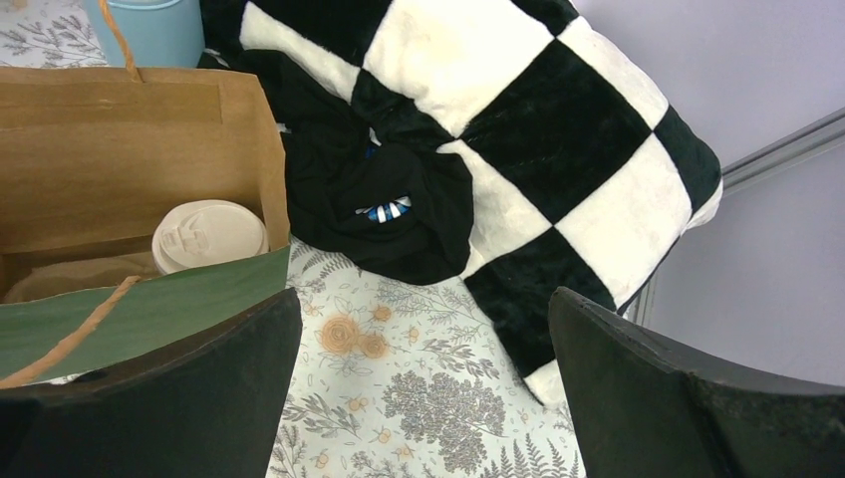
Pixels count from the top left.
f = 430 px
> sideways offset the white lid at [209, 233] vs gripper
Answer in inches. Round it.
Left by 7 inches.
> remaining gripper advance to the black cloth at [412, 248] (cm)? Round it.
Approximately 23 centimeters.
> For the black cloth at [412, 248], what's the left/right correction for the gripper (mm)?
Left by 16 millimeters.
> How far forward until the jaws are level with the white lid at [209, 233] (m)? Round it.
Approximately 0.15 meters.
